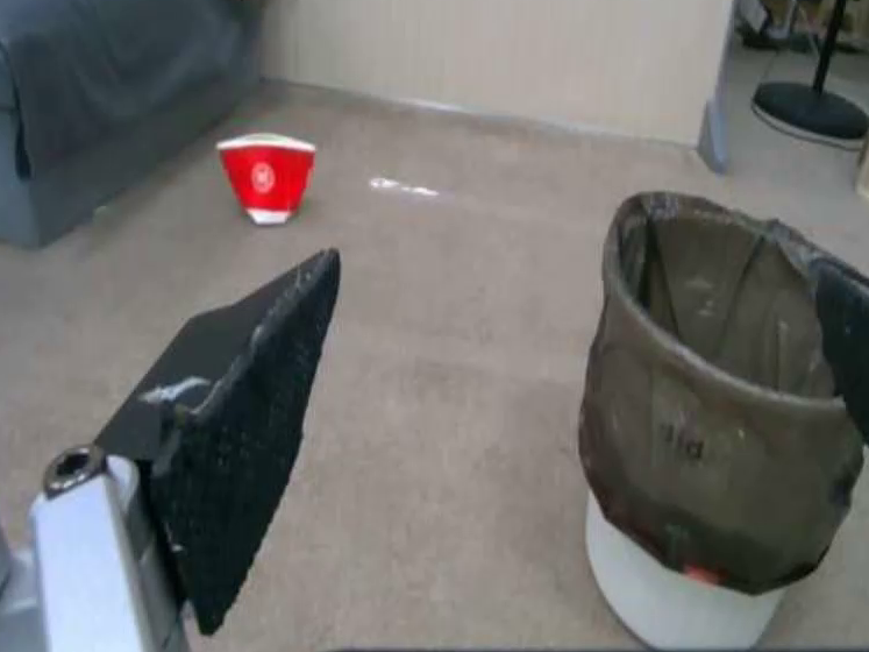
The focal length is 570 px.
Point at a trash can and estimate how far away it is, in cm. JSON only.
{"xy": [721, 449], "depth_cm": 40.4}
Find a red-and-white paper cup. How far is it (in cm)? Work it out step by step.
Pixel: (268, 168)
Opposite edges: (228, 178), (308, 178)
Size in pixels = 308 − 228 = 80 px
Physical size ≈ 12.6 cm
Depth = focal length × physical size / size in pixels = 570 × 12.6 / 80 = 89.8 cm
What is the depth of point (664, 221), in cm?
56.9
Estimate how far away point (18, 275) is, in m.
0.740
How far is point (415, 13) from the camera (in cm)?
142.0
